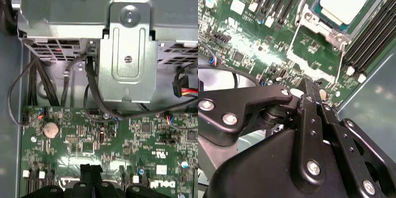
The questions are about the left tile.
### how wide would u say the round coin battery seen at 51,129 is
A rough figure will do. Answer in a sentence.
Edge to edge, the round coin battery seen at 51,129 spans 2 centimetres.

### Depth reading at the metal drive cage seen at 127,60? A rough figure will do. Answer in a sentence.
Seen from the camera, the metal drive cage seen at 127,60 lies at a depth of 15 centimetres.

